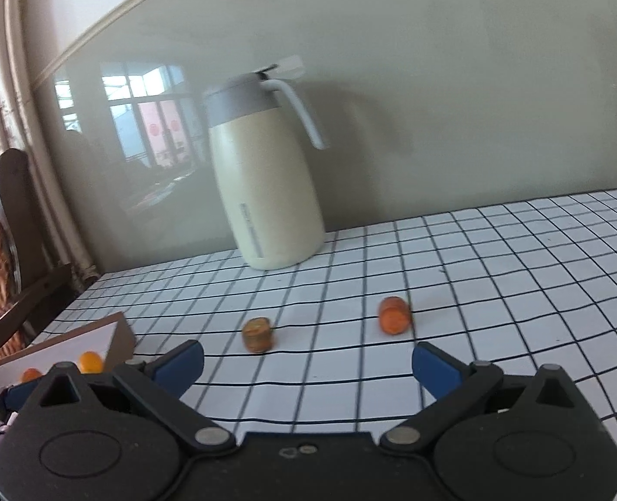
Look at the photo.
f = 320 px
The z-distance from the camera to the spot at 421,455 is 5.0 cm.
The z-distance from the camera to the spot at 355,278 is 38.0 cm.
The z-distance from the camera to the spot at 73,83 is 51.3 cm.
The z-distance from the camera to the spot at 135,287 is 54.0 cm.
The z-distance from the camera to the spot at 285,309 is 36.0 cm.
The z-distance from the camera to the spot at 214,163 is 42.9 cm.
